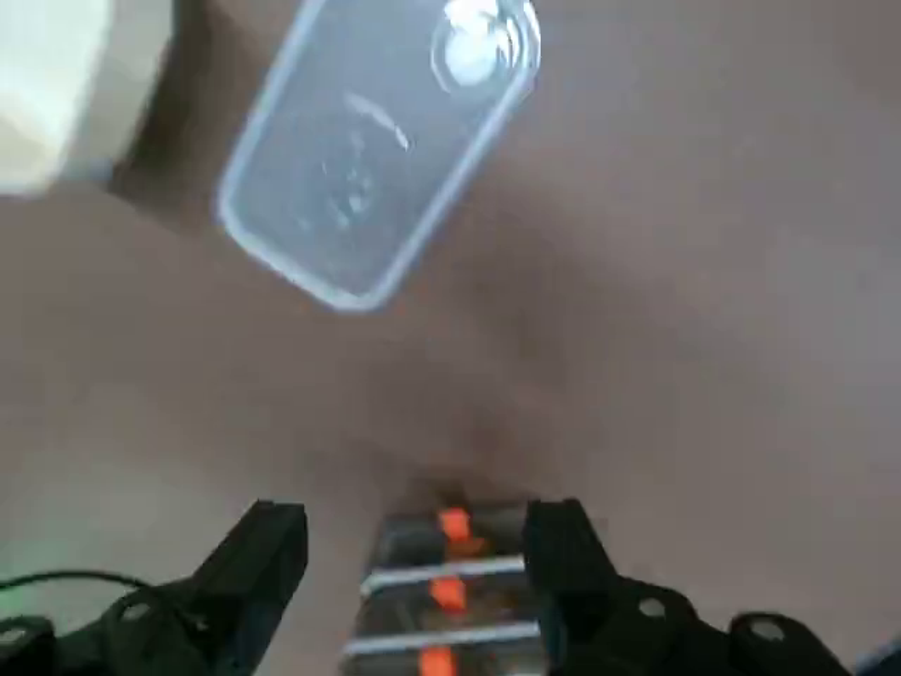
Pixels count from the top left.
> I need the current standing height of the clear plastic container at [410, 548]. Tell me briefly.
Its top is 5.6 cm up.
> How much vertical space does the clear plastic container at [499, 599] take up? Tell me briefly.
It stands 9.2 cm high.
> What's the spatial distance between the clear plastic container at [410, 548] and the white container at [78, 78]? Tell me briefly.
Somewhere around 30.7 cm.
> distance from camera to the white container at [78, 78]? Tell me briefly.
It's about 20.4 cm away.
